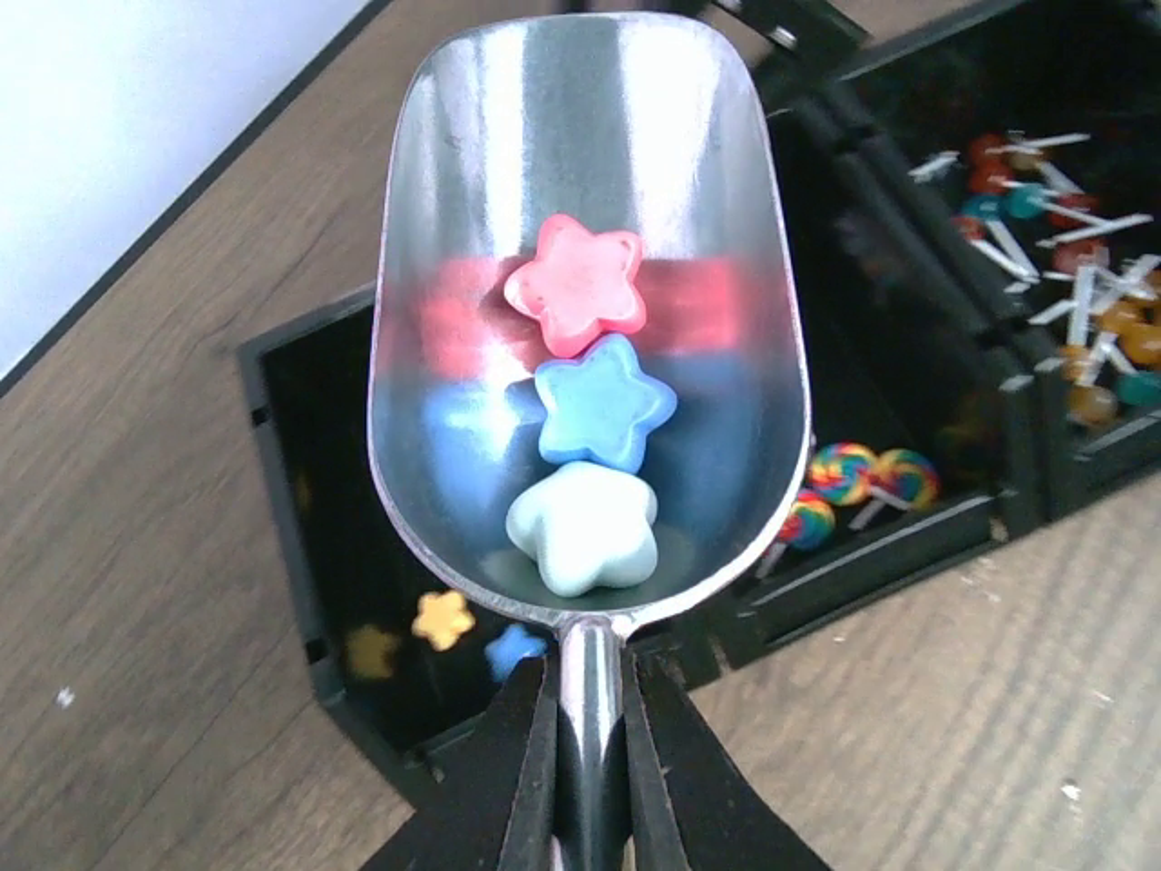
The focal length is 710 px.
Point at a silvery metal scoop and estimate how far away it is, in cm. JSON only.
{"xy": [619, 122], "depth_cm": 11.9}
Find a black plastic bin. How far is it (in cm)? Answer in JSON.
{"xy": [1042, 68], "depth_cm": 28.7}
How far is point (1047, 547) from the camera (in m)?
0.27
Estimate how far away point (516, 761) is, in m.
0.07
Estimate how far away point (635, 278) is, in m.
0.12
